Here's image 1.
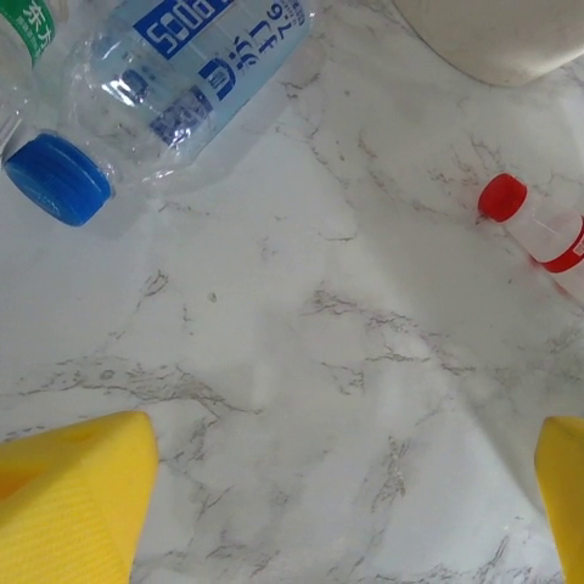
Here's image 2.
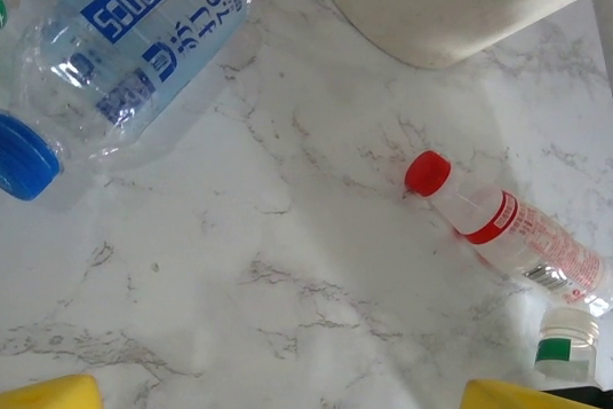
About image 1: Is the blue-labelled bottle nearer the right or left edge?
Left.

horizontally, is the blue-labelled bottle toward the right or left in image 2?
Left.

